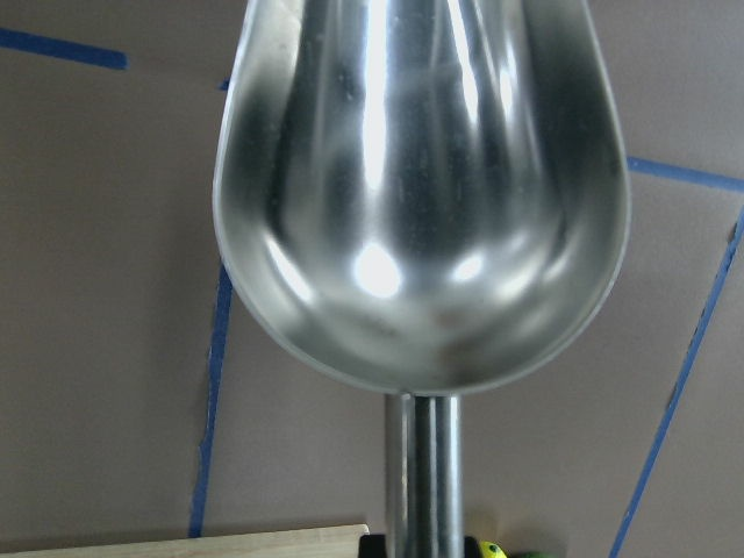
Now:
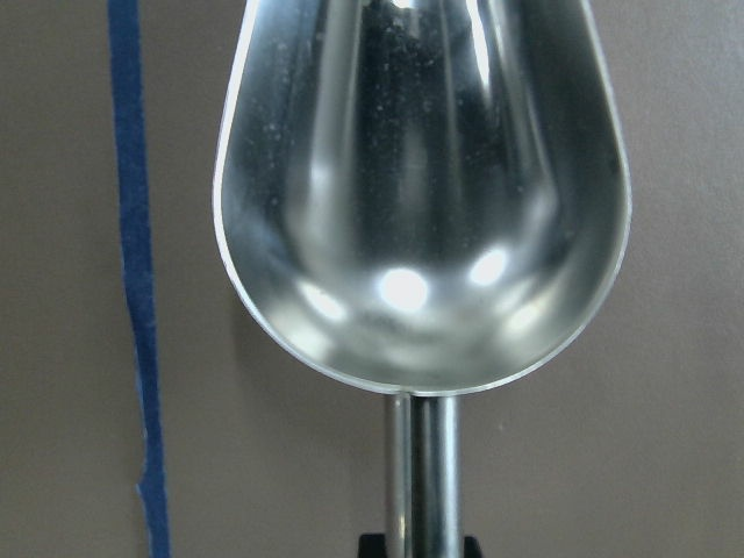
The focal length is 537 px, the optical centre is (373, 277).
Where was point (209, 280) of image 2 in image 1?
[248, 364]
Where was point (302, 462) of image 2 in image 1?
[276, 443]
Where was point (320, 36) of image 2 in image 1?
moved
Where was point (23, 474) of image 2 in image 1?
[144, 437]
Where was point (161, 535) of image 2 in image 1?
[204, 468]
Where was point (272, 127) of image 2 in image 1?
moved
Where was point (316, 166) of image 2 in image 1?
moved
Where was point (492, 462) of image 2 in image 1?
[360, 451]
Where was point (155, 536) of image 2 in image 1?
[202, 468]
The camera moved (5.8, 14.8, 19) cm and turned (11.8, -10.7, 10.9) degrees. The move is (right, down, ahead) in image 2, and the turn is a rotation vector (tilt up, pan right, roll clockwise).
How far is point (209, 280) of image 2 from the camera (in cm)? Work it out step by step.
In image 1: (248, 364)
Lens distortion: small
Without the rotation = (248, 364) rotated by (-11.8, 10.7, -10.9) degrees = (376, 493)
Shift in y = 493 − 280 = 213 px
Pixels from centre = 493 − 277 = 216 px
Depth = (focal length × move down − pixels from centre × move ahead) / shift = (537 × 14.8 − 216 × 19) / 213 = (7947.6 − 4104) / 213 = 3843.6 / 213 = 18.0 cm
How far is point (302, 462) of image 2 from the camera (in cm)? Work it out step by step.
In image 1: (276, 443)
Lens distortion: small
Without the rotation = (276, 443) rotated by (-11.8, 10.7, -10.9) degrees = (420, 579)
Shift in x = 420 − 302 = 118 px
Pixels from centre = 420 − 373 = 47 px
Depth = (focal length × move right − pixels from centre × move ahead) / shift = (537 × 5.8 − 47 × 19) / 118 = (3114.6 − 893) / 118 = 2221.6 / 118 = 18.8 cm
